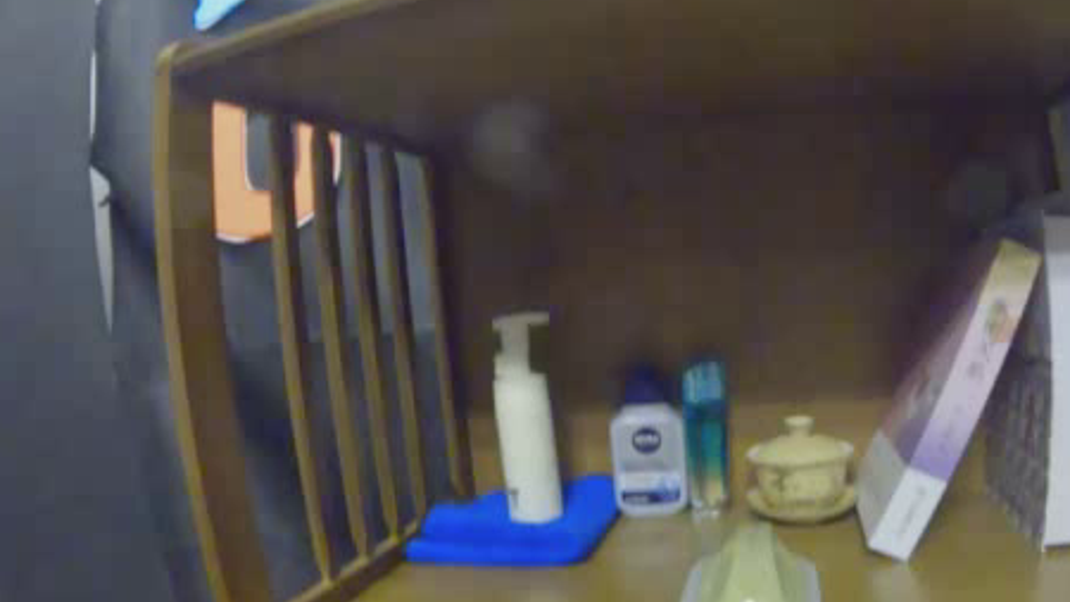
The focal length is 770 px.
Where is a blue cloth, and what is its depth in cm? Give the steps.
Pixel: (469, 534)
Endpoints: (408, 548), (617, 512)
Apparent size = √((617 − 408)² + (548 − 512)²) = 212 px
Real size ≈ 16.2 cm
Distance = focal length × real size ÷ apparent size = 770 × 16.2 ÷ 212 = 58.8 cm
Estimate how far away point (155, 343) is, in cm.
111.4
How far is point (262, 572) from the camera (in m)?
0.40
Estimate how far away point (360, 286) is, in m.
0.54
